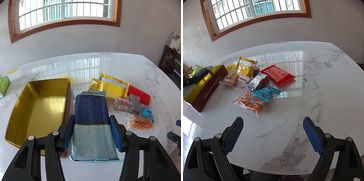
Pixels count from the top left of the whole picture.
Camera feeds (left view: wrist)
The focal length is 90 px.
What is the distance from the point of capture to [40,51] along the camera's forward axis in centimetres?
90.8

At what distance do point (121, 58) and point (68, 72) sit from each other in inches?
15.06

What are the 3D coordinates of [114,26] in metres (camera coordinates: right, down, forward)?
(0.329, -0.908, 0.915)

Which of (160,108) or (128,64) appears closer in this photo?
(160,108)

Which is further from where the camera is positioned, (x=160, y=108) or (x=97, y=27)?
(x=97, y=27)

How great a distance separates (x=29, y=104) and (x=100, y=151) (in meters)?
0.293

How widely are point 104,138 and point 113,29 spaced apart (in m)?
1.304

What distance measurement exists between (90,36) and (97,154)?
1196 mm

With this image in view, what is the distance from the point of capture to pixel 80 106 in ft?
0.400

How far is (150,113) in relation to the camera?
20.8 cm

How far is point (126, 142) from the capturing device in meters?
0.061

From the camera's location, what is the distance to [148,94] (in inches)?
11.19

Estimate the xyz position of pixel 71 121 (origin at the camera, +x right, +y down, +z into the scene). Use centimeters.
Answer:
(-2.3, 3.7, 9.7)

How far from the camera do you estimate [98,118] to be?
0.354 ft

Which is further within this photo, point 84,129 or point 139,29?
point 139,29

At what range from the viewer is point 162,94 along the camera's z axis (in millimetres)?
302

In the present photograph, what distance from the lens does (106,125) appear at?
0.331 ft
